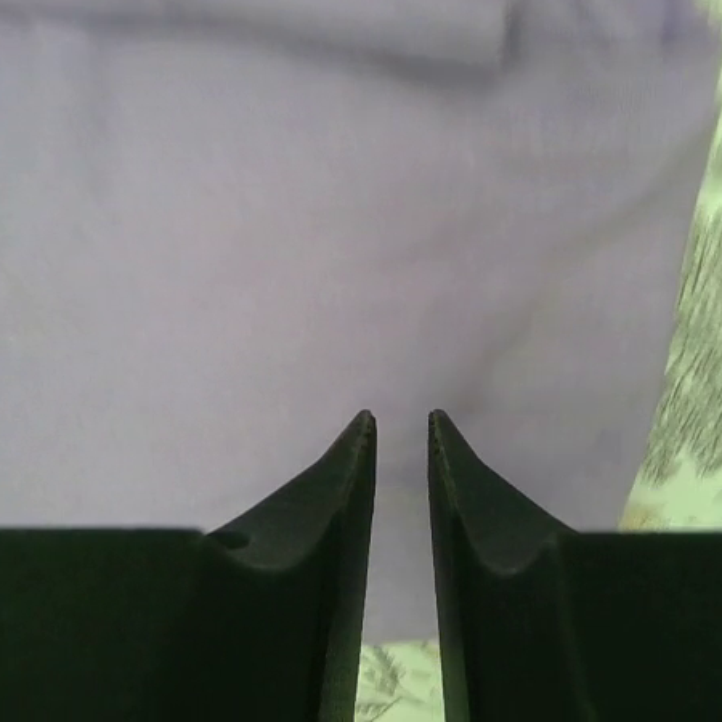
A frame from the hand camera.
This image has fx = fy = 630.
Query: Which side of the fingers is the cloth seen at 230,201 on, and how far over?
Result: Estimate: 5.5 cm to the left.
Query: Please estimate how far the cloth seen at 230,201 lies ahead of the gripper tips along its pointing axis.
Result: Close to 8.2 cm.
